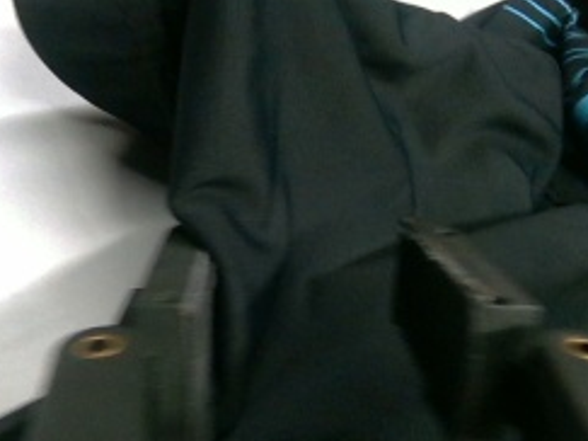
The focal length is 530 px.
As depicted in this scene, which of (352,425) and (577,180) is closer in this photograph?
(352,425)

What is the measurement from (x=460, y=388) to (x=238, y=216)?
0.048 metres

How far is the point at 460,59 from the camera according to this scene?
205mm

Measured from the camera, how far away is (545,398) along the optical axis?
62 millimetres

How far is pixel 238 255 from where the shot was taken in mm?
96

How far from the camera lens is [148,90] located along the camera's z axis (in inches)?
4.02

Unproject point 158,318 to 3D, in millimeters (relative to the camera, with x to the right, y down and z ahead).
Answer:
(-19, 14, 72)

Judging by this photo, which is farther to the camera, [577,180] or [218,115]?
[577,180]

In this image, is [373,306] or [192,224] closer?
[192,224]

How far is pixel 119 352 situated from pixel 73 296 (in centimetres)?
4.9

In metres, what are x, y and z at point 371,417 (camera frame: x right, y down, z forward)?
(0.014, 0.035, 0.093)

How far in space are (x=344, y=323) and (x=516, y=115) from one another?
14.5 centimetres

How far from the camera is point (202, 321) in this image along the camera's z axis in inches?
3.13

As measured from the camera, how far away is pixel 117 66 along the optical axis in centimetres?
9.8

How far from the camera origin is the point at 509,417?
0.073 meters

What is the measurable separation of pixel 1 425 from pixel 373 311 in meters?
0.073

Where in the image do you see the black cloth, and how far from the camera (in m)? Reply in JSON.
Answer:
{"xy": [332, 180], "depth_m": 0.131}

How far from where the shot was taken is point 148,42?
0.096 metres
